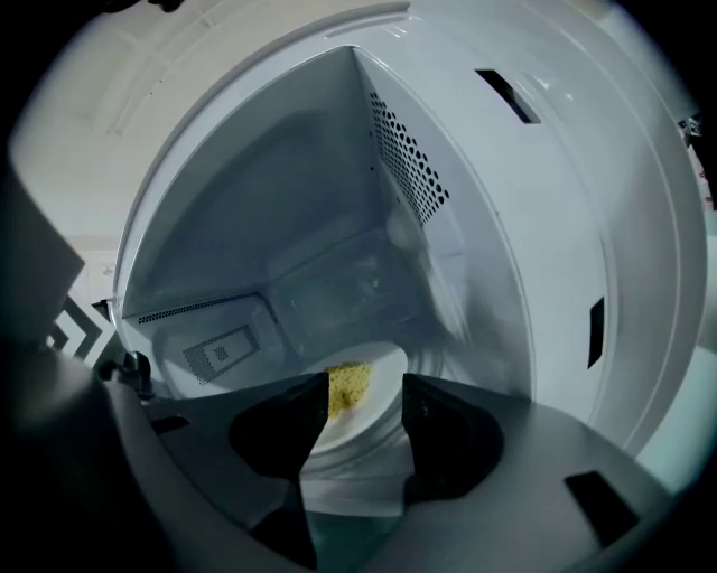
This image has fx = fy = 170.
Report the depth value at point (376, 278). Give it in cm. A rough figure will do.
It's 31 cm away.
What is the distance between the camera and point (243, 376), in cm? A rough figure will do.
Its depth is about 23 cm.
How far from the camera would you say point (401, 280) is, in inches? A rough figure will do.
Approximately 12 in.
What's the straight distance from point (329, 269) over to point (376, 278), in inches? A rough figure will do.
They're about 4 in apart.
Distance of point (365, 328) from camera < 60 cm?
Yes.
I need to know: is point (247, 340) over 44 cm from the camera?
No.
